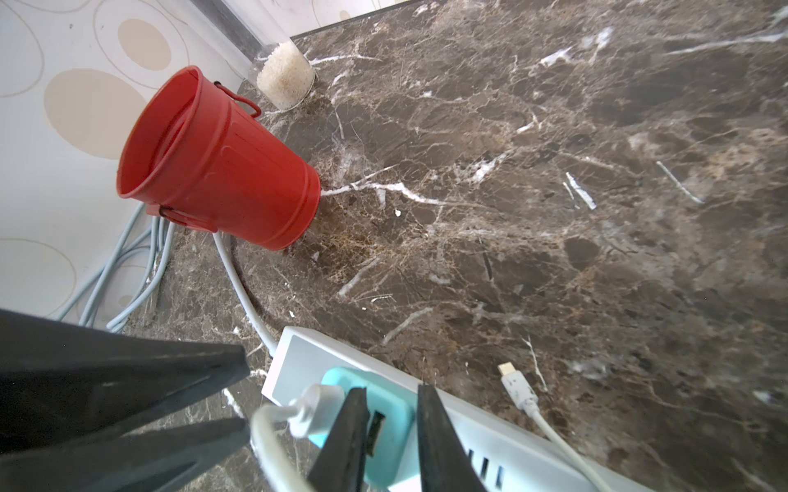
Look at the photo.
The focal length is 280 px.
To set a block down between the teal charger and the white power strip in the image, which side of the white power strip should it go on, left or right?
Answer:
left
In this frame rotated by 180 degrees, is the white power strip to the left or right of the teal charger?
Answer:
left
